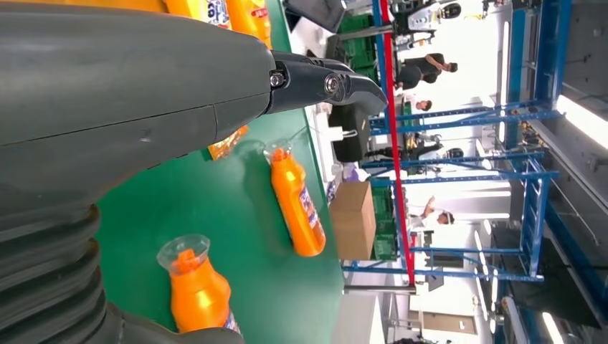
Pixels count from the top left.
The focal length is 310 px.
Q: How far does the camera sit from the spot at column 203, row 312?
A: around 36.7 cm
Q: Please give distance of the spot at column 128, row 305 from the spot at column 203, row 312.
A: around 8.2 cm
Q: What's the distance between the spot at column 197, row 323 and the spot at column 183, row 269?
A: around 7.0 cm
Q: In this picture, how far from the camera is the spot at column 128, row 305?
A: around 33.2 cm
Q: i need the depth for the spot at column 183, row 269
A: around 35.7 cm
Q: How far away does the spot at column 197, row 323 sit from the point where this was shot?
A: around 36.6 cm
